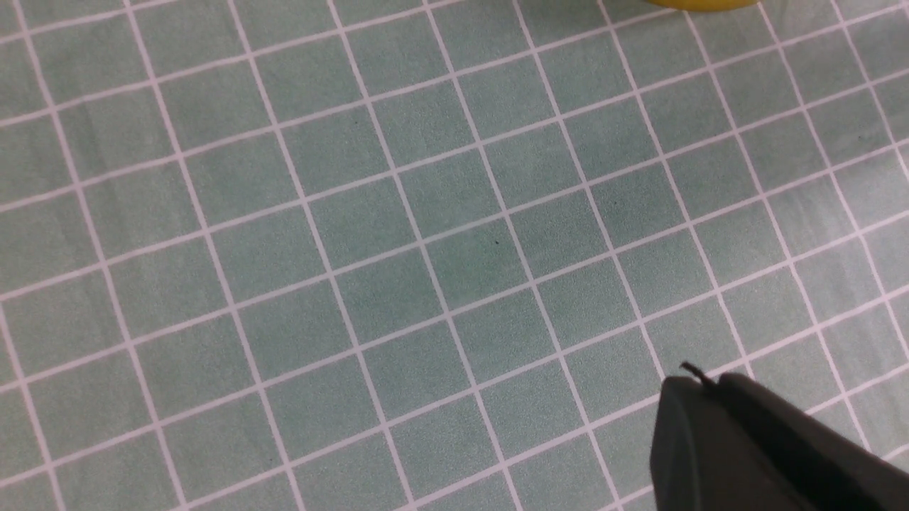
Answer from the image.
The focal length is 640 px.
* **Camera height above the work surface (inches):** 12.9
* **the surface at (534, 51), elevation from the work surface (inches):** 0.0
